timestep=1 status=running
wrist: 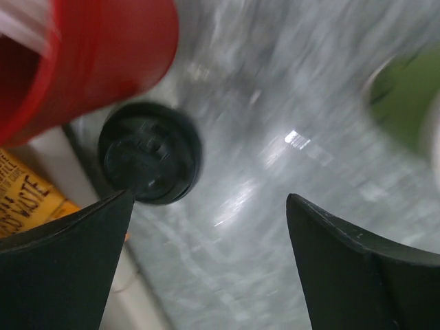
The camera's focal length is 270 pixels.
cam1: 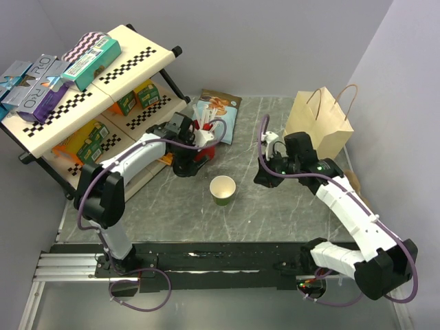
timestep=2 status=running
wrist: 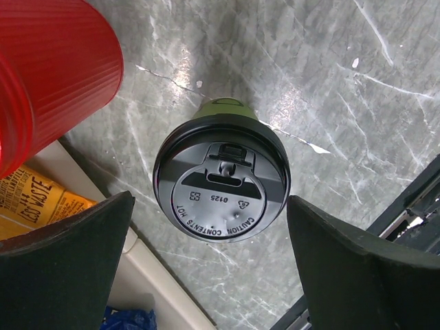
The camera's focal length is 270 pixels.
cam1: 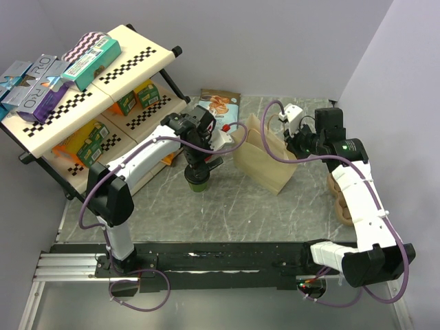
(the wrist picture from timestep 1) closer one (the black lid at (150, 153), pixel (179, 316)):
The black lid at (150, 153).
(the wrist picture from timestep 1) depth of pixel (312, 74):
20.9 centimetres.
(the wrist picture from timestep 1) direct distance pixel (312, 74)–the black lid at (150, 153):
14.2 centimetres.
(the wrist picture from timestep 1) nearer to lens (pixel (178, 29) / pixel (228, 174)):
Pixel (178, 29).
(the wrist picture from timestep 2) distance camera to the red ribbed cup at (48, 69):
15.1 centimetres.
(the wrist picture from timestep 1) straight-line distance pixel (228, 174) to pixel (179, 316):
18.7 centimetres.
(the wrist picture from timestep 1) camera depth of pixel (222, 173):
24.1 centimetres.
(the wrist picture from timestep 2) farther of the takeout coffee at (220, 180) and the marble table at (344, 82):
The marble table.
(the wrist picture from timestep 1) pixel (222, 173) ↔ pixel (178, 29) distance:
12.0 centimetres.
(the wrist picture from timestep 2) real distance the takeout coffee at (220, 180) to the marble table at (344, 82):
16.8 centimetres.
